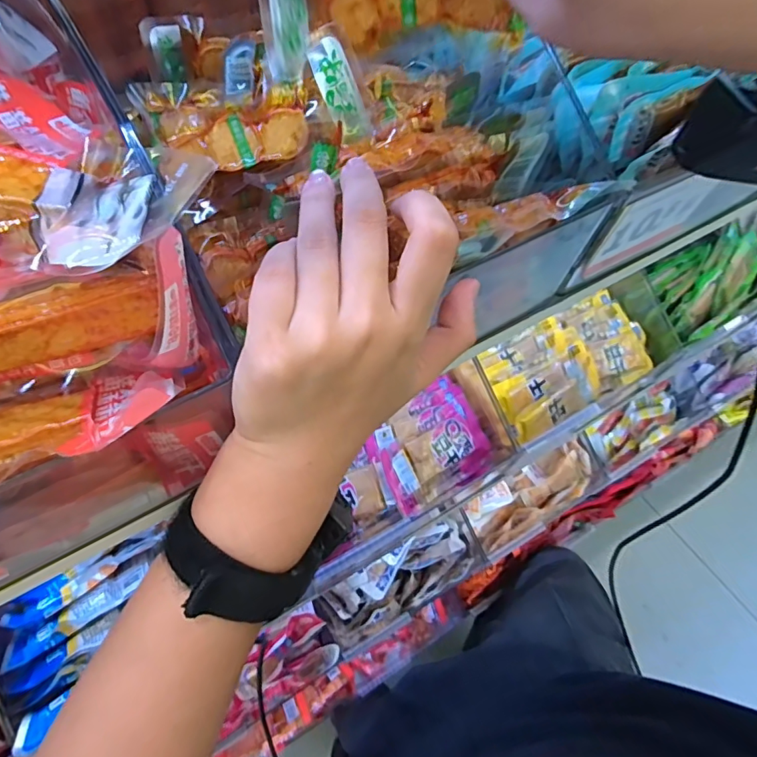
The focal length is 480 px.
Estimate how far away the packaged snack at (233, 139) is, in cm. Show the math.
Opposite edges: (173, 142), (308, 141)
Actual span ≈ 7.7 cm
Apparent span = √((308 - 173)² + (142 - 141)²) = 135 px
Distance = focal length × actual span / apparent span = 480 × 7.7 / 135 = 27.4 cm
